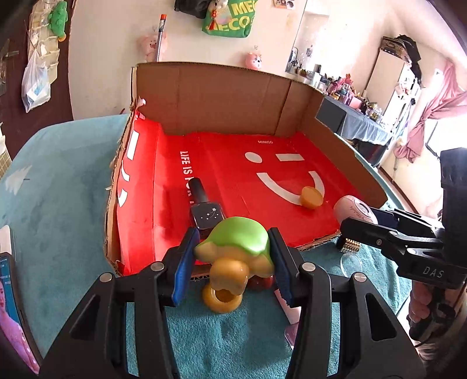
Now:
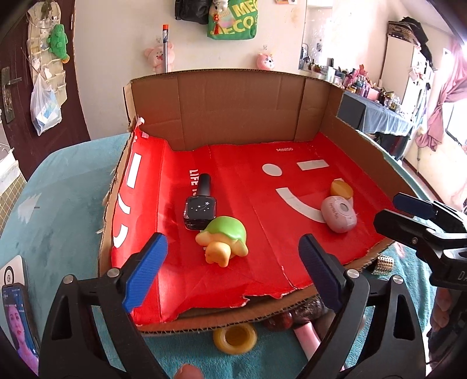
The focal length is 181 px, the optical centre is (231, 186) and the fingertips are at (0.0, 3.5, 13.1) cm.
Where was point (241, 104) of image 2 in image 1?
[231, 97]
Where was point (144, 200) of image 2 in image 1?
[141, 171]
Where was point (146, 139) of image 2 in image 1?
[143, 120]
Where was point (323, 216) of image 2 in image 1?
[297, 199]
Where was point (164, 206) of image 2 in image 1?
[159, 178]
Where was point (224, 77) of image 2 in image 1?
[220, 72]
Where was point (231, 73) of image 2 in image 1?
[226, 69]
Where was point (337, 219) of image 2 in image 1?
[309, 204]
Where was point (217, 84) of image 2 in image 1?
[212, 78]
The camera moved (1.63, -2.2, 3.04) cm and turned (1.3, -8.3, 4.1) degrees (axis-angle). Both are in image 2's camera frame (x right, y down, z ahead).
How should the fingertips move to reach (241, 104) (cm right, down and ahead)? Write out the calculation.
Match in image 1: (231, 97)
Lens distortion: too large to triangulate
Depth by eye ~ 26.6 cm
Right of the camera ~ 1.5 cm
Down from the camera ~ -13.1 cm
From the fingertips = (right, down, depth) - fingertips = (1.5, -13.1, 26.6) - (0.0, 3.5, 13.1) = (1.5, -16.6, 13.5) cm
Between the fingers? no
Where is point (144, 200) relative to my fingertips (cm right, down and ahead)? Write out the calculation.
Match in image 1: (141, 171)
Lens distortion: small
Corrected for the turn = (141, 171) rotated by (-1.3, 8.3, -4.1) degrees = (171, 181)
Parallax in x = 171 - 144 = 27 px
Pixels from centre = 171 - 231 = -60 px
Depth = (focal length * move right - pixels from centre * move ahead) / parallax = (181 * 1.63 - (-60) * 3.04) / 27 = (295.03 - (-182.4)) / 27 = 477.43 / 27 = 17.7 cm
Right of the camera ~ -9.4 cm
Down from the camera ~ 1.5 cm
From the fingertips = (right, down, depth) - fingertips = (-9.4, 1.5, 17.7) - (0.0, 3.5, 13.1) = (-9.4, -2.0, 4.6) cm
Between the fingers? no
